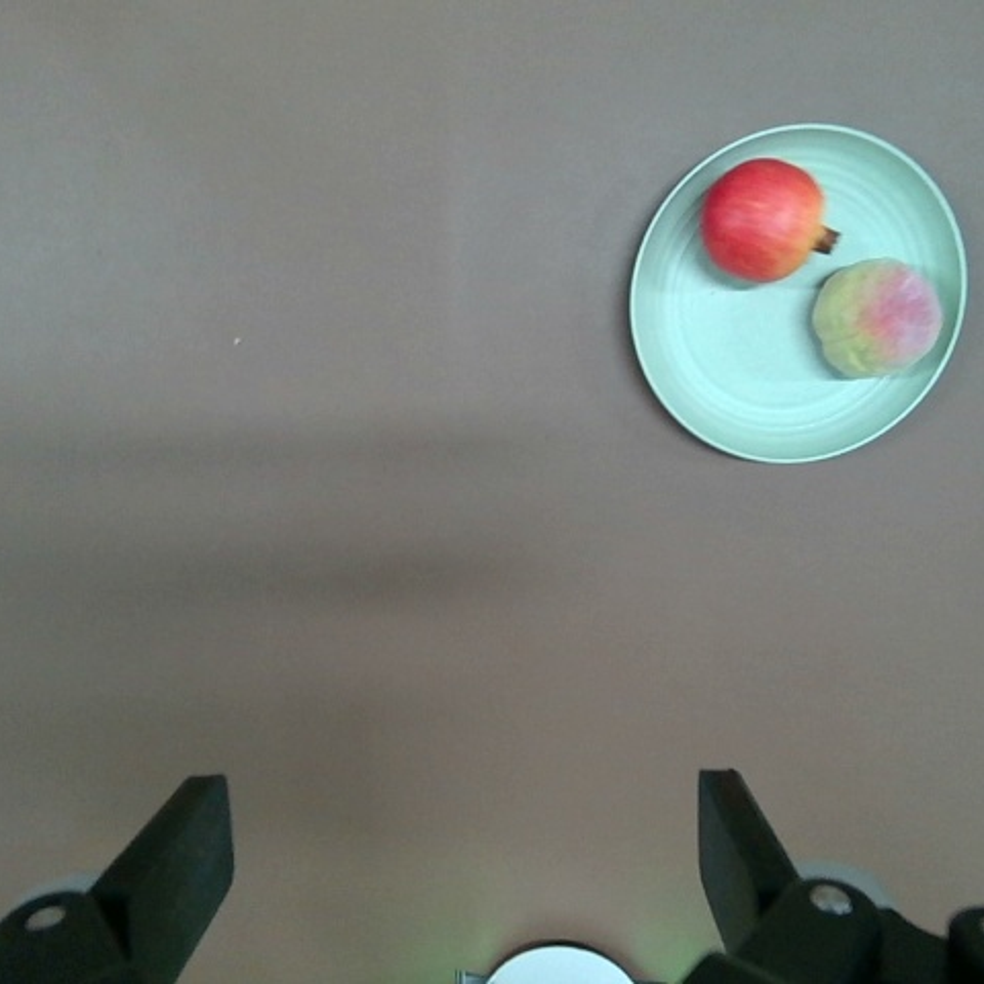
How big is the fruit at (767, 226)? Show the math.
Physical span ≈ 7.3 cm
Edges: (738, 167), (790, 272)
Span in the image = √((790 - 738)² + (272 - 167)²) = 117 px
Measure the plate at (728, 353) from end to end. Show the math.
Physical span ≈ 22.8 cm
Edges: (674, 416), (921, 170)
Span in the image = √((921 - 674)² + (416 - 170)²) = 349 px
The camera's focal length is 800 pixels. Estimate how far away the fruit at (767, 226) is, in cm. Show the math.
Distance from the camera = focal length × physical span / span in the image = 800 × 7.3 / 117 = 49.9 cm
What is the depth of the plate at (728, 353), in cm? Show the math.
Distance from the camera = focal length × physical span / span in the image = 800 × 22.8 / 349 = 52.3 cm
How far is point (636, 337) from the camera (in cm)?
55.3
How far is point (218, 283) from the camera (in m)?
0.58
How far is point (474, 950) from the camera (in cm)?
69.6
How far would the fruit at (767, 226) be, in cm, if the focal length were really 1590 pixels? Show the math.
Distance from the camera = focal length × physical span / span in the image = 1590 × 7.3 / 117 = 99.2 cm
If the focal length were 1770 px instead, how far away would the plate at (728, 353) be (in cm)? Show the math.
Distance from the camera = focal length × physical span / span in the image = 1770 × 22.8 / 349 = 115.6 cm
